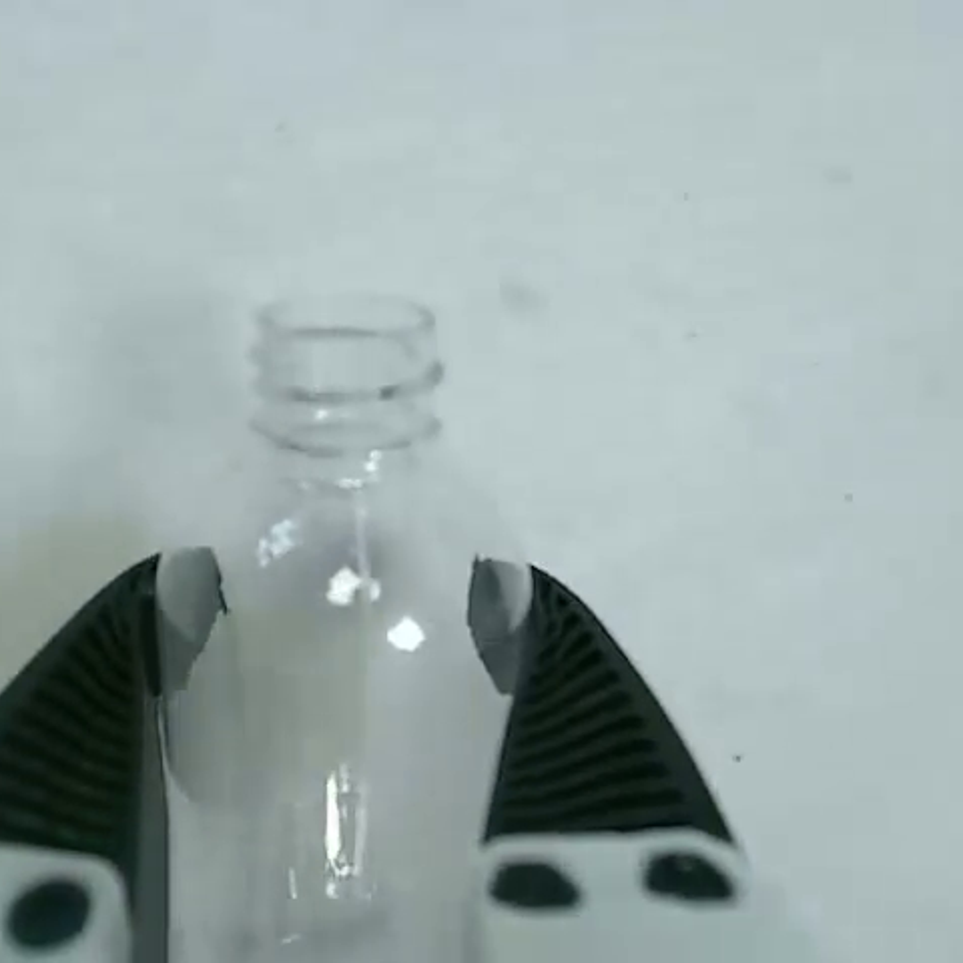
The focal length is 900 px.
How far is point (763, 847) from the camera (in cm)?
16.2
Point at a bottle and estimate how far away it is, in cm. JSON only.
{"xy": [346, 622], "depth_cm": 13.6}
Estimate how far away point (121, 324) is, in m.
0.134
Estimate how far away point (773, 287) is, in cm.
14.6
